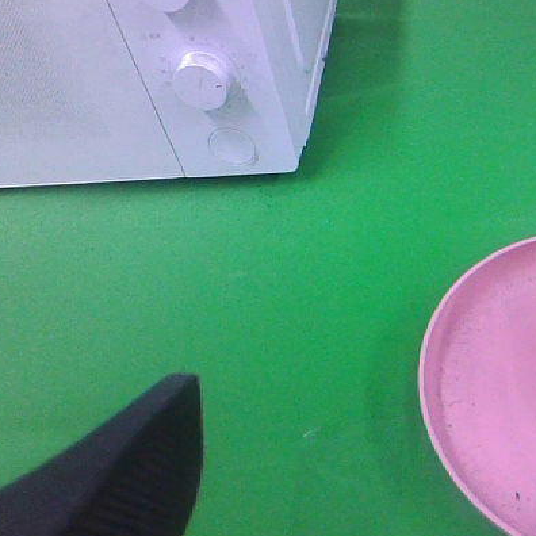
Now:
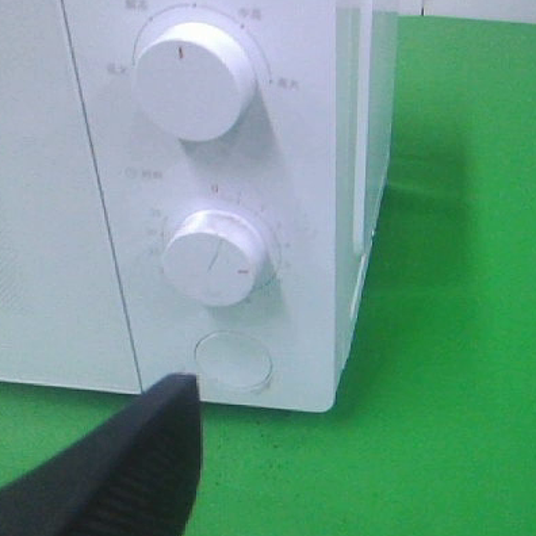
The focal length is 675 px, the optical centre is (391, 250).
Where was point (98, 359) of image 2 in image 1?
[153, 157]
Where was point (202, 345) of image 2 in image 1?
[212, 139]
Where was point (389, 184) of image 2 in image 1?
[338, 16]
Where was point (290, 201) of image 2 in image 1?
[236, 39]
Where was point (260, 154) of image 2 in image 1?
[212, 13]
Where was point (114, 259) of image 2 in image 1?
[146, 91]
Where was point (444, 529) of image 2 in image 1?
[368, 223]
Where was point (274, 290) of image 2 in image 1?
[242, 96]
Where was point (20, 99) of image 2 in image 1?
[72, 2]
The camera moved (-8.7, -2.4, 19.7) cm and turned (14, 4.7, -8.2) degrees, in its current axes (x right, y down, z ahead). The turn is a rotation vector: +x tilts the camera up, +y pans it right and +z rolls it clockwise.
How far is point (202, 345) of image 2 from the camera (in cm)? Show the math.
Same point in image 1: (212, 139)
Lens distortion: small
With the camera's turn undone = (212, 139) rotated by (-14, -4.7, 8.2) degrees = (161, 275)
Disparity in y = 275 − 345 = -70 px
Pixels from centre = 275 − 250 = 25 px
Depth = (focal length × move down − pixels from centre × move ahead) ÷ disparity = (675 × (-2.4) − 25 × 19.7) ÷ (-70) = (-1620 − 492.5) ÷ (-70) = -2112.5 ÷ (-70) = 30.2 cm
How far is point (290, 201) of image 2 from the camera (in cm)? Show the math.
Same point in image 1: (236, 39)
Lens distortion: small
With the camera's turn undone = (236, 39) rotated by (-14, -4.7, 8.2) degrees = (205, 185)
Disparity in x = 205 − 290 = -85 px
Pixels from centre = 205 − 391 = -186 px
Depth = (focal length × move right − pixels from centre × move ahead) ÷ disparity = (675 × (-8.7) − (-186) × 19.7) ÷ (-85) = (-5872.5 − (-3664.2)) ÷ (-85) = -2208.3 ÷ (-85) = 26.0 cm
